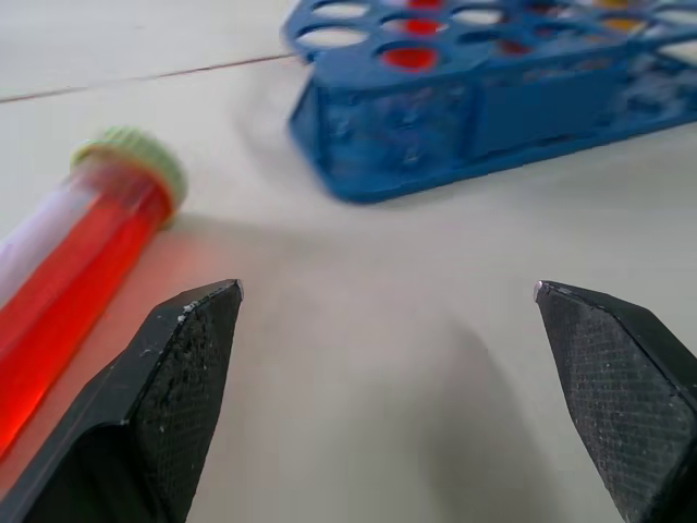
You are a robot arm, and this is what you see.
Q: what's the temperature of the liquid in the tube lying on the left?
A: Can't tell the liquid's temperature from a photo.
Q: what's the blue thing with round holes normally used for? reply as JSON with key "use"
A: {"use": "holding test tubes upright"}
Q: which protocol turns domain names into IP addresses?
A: DNS
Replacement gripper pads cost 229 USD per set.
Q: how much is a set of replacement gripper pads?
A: A set costs 229 USD.
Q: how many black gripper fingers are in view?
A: two fingers
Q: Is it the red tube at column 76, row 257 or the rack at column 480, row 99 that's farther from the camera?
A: rack
